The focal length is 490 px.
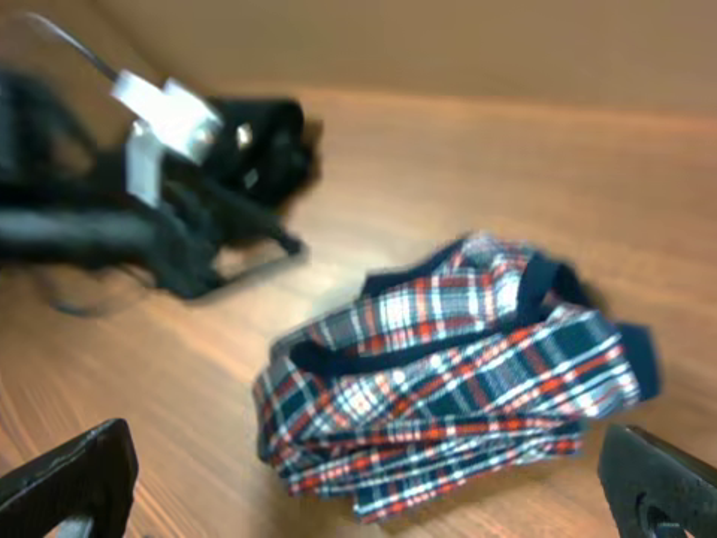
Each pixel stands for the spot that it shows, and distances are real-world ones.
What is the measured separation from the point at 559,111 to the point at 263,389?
1.246 ft

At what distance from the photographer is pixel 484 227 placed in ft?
1.459

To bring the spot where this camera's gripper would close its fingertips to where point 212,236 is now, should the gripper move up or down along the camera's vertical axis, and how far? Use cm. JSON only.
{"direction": "up", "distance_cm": 5.5}

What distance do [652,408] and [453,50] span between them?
37.3 centimetres

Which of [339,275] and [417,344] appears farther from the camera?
[339,275]

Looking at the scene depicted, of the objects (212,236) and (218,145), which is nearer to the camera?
(212,236)

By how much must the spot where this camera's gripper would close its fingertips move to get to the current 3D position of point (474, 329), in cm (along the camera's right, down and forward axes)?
(7.2, 0.5, 21.9)

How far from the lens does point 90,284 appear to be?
70.2cm

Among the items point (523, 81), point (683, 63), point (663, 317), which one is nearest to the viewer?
point (663, 317)

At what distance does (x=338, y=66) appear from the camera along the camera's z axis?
0.614 metres

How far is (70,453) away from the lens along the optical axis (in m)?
0.077

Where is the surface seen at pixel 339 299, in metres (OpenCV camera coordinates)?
(-0.018, 0.030, 0.481)

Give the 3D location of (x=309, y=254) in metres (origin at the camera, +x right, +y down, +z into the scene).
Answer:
(-0.052, -0.015, 0.531)

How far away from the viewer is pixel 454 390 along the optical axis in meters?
0.299

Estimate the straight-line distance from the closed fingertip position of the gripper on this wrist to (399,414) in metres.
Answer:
0.224

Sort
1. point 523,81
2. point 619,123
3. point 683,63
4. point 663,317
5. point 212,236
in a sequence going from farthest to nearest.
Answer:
point 523,81 > point 619,123 > point 683,63 > point 663,317 > point 212,236

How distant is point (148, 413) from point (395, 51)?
0.475m

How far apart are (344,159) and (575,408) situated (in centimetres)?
40.1

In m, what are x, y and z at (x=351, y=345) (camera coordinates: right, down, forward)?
(-0.004, 0.056, 0.356)

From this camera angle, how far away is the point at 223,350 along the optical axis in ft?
1.707

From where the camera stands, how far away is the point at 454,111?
0.537 metres

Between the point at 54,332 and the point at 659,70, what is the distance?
77.3 centimetres

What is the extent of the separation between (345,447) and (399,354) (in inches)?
2.88

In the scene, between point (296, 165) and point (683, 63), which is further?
point (296, 165)

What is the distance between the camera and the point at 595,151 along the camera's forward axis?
0.429 meters

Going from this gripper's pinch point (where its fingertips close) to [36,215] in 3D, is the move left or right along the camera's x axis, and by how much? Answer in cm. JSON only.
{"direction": "left", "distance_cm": 19.8}

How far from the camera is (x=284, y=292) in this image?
0.522m
